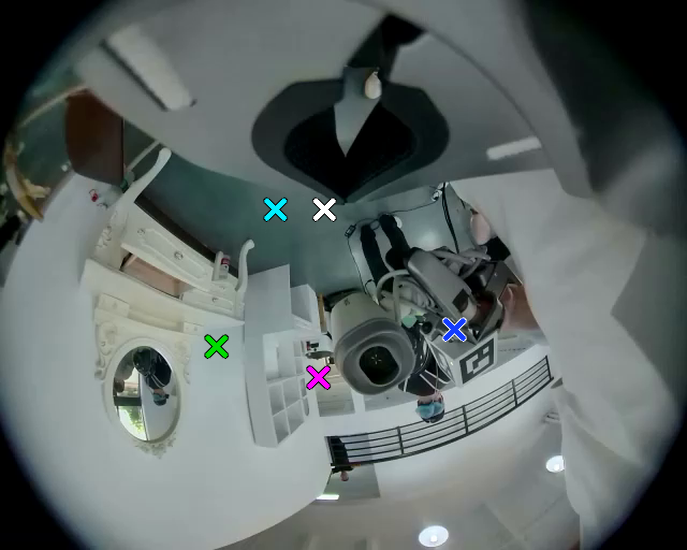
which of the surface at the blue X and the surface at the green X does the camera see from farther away The surface at the green X
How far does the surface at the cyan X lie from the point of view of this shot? About 1.2 m
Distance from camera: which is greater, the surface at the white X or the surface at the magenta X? The surface at the magenta X
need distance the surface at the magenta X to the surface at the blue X About 5.2 m
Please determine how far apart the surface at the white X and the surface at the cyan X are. About 0.4 m
